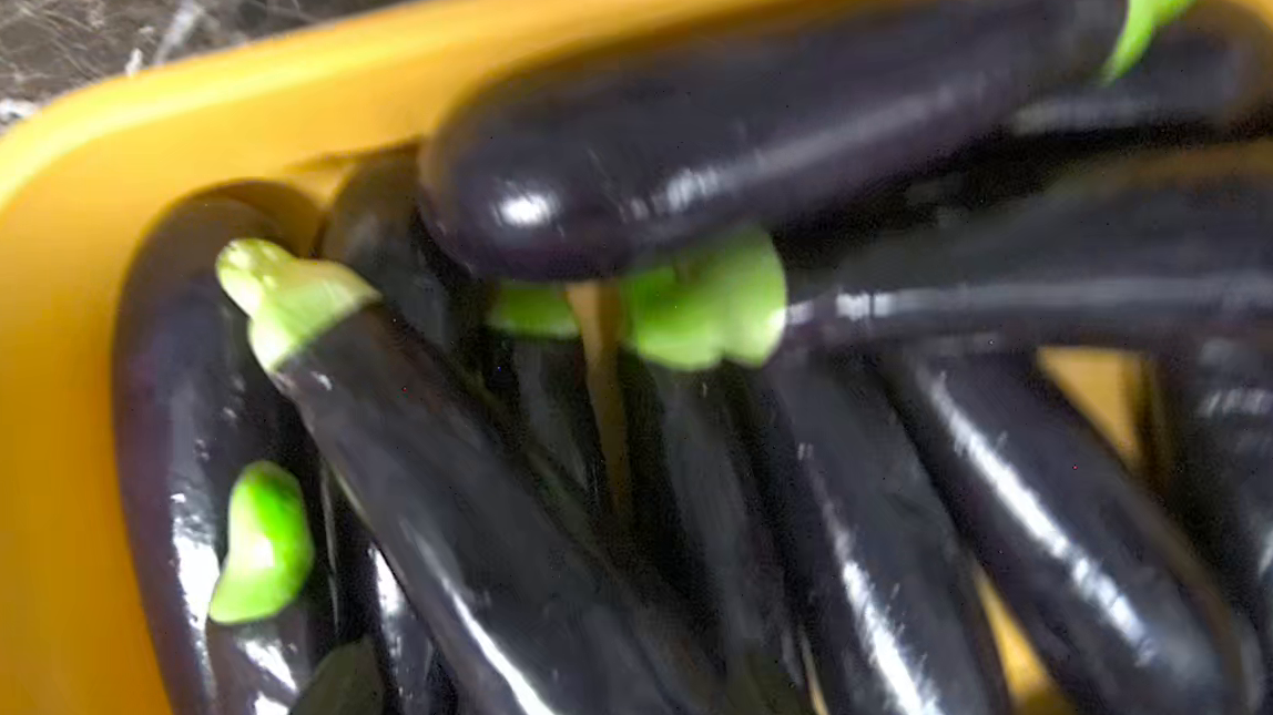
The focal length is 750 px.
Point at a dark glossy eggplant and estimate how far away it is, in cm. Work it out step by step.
Pixel: (876, 563)
Opposite edges: (802, 622), (973, 573)
Apparent span = sqrt((973 - 802)^2 + (622 - 573)^2) = 178 px
Actual span ≈ 4.1 cm
Depth = focal length * actual span / apparent span = 750 * 4.1 / 178 = 17.3 cm
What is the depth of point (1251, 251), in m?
0.147
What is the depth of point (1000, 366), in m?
0.169
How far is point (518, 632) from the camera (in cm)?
12.2
